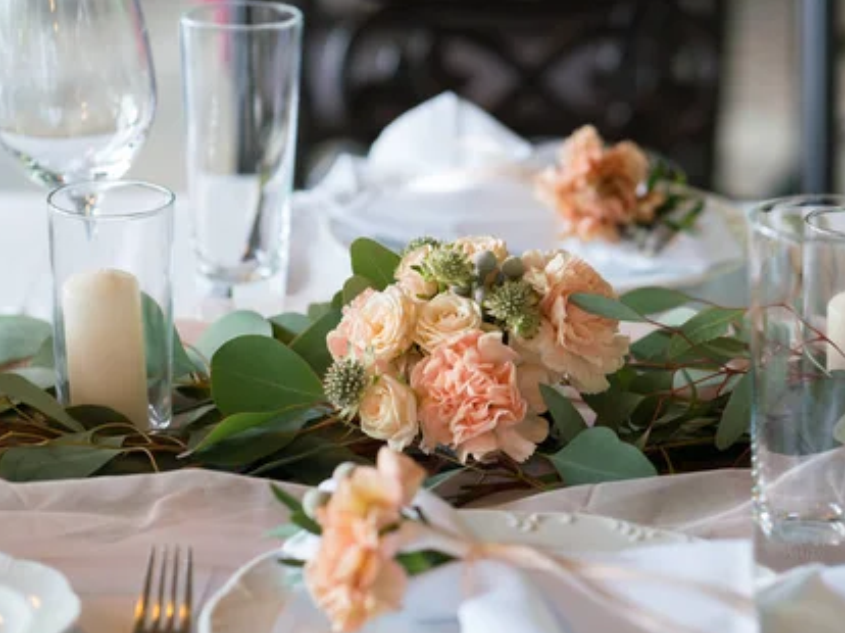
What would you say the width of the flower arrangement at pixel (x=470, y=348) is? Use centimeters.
Just about 15.4 cm.
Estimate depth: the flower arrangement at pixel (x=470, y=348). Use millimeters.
1280 mm from the camera.
